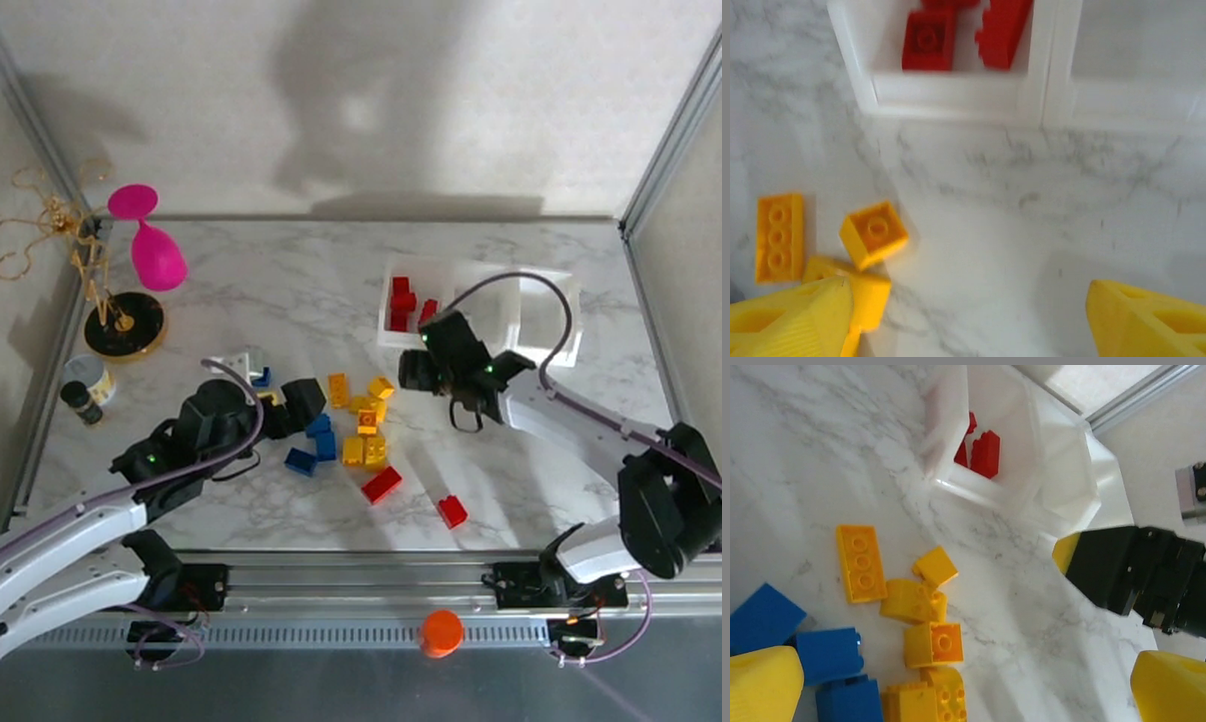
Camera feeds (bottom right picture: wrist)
tcp to the blue legos seen at column 829, row 652 along the approach axis, how far
a) 8 cm b) 6 cm c) 4 cm d) 12 cm
a)
lateral offset of the blue legos seen at column 829, row 652 from the gripper fingers?
a) 9 cm to the left b) 9 cm to the right
a)
